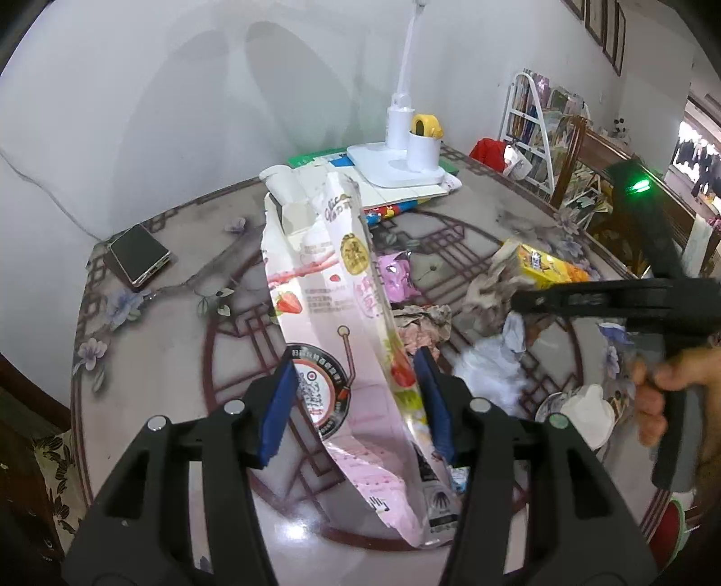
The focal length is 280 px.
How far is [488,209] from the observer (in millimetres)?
439

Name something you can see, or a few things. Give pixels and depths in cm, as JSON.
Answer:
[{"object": "pink wrapper", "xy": [394, 281], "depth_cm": 26.5}, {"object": "phone", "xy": [135, 254], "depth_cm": 32.3}, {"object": "white lamp", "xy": [401, 135], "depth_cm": 46.6}, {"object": "tall pink-and-white strawberry snack bag", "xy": [324, 270], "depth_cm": 10.3}, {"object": "round table", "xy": [171, 342], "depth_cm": 25.3}]

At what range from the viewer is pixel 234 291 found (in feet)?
1.003

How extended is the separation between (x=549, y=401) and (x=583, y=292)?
15.5cm

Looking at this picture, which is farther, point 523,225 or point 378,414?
point 523,225

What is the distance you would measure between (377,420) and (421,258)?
0.926 feet

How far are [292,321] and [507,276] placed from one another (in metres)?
0.190

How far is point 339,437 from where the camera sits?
9.0cm

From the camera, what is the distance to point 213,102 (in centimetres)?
37.3

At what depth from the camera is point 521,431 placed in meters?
0.064

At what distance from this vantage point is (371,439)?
88mm

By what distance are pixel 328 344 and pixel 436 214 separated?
0.373m

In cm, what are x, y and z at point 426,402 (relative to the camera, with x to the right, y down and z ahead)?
(2.4, 4.3, 9.1)

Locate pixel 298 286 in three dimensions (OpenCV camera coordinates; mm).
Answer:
(-23, 1, 104)

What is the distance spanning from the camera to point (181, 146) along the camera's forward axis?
0.393 m

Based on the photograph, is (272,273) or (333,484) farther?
(333,484)

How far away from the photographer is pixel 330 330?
0.097 meters
